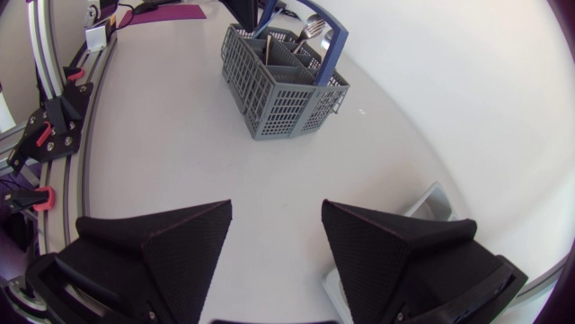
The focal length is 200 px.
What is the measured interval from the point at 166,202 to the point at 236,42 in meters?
0.282

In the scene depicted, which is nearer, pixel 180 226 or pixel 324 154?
pixel 180 226

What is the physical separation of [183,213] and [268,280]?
0.620 feet

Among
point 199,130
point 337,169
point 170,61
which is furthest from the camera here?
point 170,61

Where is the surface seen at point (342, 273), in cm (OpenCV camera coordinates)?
(3.1, 5.9, 8.4)

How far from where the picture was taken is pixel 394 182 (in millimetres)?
392

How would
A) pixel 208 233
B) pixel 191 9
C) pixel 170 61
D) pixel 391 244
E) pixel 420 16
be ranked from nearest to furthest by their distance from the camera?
pixel 391 244 < pixel 208 233 < pixel 170 61 < pixel 420 16 < pixel 191 9

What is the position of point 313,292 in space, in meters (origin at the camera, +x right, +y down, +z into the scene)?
(0.043, 0.178, 0.213)

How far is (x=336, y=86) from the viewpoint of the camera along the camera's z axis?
293 mm

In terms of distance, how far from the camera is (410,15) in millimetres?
514

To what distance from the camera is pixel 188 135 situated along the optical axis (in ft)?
0.976

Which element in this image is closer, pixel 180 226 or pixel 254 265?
pixel 180 226

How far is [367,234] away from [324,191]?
257mm

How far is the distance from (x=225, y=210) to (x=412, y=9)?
857 mm

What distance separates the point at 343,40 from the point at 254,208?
0.826 ft

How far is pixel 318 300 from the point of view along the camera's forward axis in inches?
8.15

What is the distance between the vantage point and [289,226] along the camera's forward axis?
0.263 metres

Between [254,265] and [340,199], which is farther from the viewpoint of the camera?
[340,199]

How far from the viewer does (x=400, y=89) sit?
0.654m

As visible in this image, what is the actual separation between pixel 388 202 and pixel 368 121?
9.19 inches

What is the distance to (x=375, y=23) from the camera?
2.137 feet

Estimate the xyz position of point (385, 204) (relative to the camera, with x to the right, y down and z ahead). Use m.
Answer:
(0.202, 0.101, 0.342)

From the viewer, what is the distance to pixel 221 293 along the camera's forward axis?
0.182m
